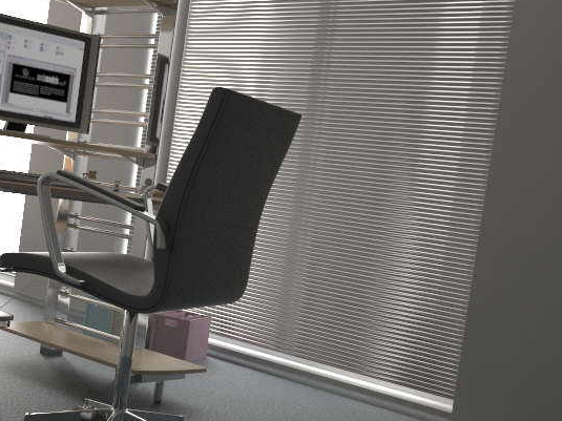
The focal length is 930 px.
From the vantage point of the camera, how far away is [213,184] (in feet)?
7.97

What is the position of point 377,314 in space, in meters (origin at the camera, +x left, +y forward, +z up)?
(-0.41, 3.98, -0.44)

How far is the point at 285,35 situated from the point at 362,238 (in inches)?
41.2

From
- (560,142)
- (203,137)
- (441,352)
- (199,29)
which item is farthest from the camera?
(199,29)

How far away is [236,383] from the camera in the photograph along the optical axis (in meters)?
3.85

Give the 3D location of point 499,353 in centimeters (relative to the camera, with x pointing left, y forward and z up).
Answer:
(-82, 358, -54)

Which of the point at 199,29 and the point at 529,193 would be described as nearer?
the point at 529,193

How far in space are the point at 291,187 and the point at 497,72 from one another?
3.46ft

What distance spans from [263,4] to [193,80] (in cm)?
53

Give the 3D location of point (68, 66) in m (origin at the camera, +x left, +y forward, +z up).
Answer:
(0.79, 3.45, 0.54)

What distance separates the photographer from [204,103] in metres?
4.64

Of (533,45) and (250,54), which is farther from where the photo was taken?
(250,54)

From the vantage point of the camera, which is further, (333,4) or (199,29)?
(199,29)

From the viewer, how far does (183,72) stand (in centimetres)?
473

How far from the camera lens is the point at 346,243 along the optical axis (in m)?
4.09

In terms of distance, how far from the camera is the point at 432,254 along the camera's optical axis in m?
3.85

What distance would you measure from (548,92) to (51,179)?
1.95 m

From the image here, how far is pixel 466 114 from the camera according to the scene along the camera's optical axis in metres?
3.80

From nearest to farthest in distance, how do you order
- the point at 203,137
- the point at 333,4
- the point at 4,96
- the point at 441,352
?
the point at 203,137
the point at 4,96
the point at 441,352
the point at 333,4

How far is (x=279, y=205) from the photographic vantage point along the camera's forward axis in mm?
4316

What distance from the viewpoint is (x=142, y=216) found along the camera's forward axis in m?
2.32

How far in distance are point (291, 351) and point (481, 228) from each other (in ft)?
3.55

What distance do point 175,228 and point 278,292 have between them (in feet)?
6.54
